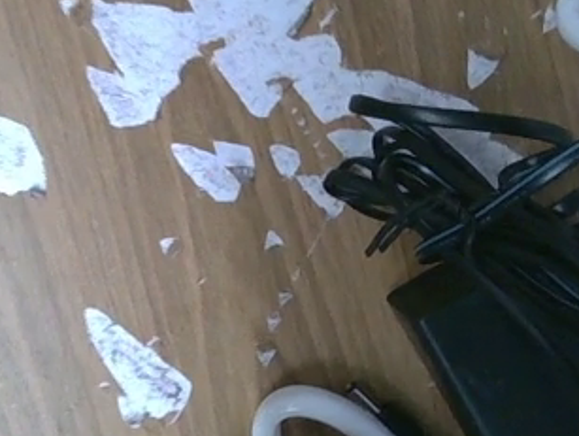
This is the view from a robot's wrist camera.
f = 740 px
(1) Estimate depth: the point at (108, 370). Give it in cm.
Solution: 17.2 centimetres
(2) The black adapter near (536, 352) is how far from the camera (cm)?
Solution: 15.2 centimetres
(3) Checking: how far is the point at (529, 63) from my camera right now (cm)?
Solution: 17.1 centimetres
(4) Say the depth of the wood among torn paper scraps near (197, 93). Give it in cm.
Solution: 16.5 centimetres
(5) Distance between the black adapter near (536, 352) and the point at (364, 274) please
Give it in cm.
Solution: 4.0 centimetres
